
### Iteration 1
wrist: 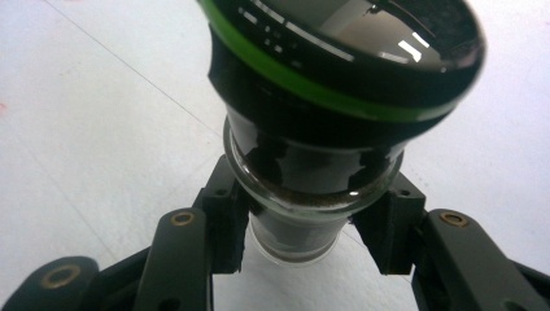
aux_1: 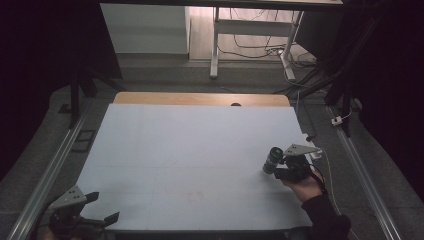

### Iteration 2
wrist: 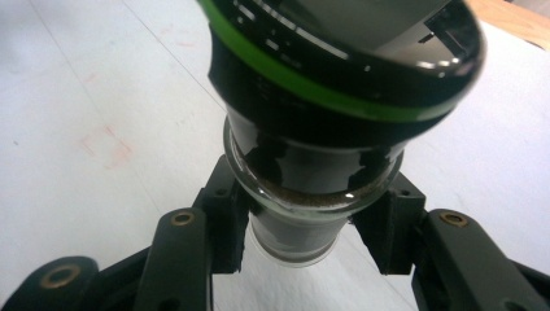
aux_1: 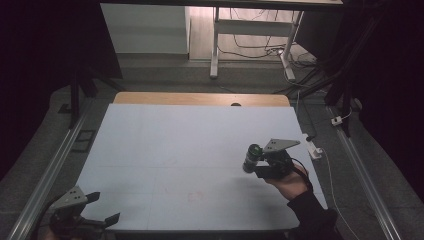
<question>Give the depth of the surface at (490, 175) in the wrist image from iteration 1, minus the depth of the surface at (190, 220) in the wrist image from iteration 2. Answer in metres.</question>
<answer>0.103 metres.</answer>
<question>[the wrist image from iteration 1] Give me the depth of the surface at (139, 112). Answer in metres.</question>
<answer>0.204 metres.</answer>
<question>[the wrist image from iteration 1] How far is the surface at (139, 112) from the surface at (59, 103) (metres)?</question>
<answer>0.066 metres.</answer>
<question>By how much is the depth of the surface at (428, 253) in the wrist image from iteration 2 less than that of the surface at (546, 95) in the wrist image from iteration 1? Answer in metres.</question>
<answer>0.133 metres.</answer>
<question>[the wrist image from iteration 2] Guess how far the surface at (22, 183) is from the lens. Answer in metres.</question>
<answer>0.224 metres.</answer>
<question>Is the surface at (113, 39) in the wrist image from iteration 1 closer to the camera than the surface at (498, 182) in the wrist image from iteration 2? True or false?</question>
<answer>False.</answer>
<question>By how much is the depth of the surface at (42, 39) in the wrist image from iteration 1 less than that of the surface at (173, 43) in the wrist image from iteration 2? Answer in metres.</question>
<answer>0.059 metres.</answer>
